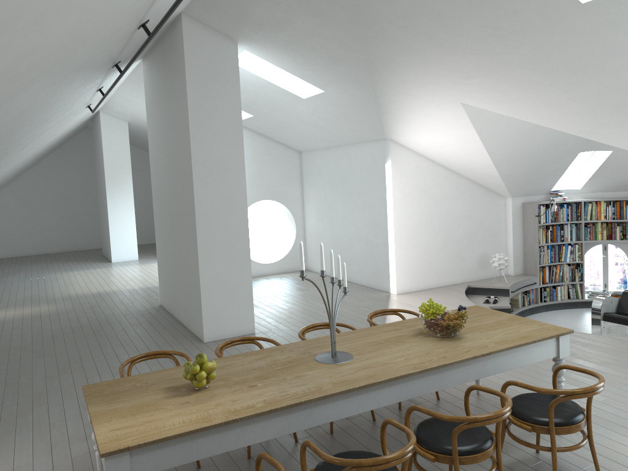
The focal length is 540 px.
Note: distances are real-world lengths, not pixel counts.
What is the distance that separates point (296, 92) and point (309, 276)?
433cm

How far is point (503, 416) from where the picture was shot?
9.71ft

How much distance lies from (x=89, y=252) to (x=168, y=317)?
409 inches

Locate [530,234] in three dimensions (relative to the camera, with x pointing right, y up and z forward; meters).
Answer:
(4.05, -0.29, 10.17)

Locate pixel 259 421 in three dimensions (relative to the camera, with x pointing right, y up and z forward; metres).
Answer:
(-0.30, -1.10, 2.97)

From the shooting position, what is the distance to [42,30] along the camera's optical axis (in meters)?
2.90

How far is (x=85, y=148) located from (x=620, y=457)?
1793 cm

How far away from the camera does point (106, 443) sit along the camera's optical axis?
266 cm

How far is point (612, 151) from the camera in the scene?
30.3 feet

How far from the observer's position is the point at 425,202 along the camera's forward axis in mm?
9385

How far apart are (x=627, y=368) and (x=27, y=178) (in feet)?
57.4

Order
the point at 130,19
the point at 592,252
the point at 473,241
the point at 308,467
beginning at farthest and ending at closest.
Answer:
the point at 592,252 → the point at 473,241 → the point at 130,19 → the point at 308,467

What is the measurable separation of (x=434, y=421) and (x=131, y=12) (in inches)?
147

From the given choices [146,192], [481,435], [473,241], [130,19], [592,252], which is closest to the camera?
[481,435]

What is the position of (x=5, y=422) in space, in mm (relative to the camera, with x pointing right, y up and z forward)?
(-2755, -1821, 4859)

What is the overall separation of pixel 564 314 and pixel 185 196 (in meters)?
7.17

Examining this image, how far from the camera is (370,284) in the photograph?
9.89m

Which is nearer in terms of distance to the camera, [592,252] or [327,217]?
[327,217]

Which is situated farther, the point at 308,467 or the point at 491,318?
the point at 491,318

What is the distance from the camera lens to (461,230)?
385 inches

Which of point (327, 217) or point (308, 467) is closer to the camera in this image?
point (308, 467)

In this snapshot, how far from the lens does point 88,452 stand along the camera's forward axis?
424cm

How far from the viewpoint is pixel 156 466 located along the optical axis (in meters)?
2.72
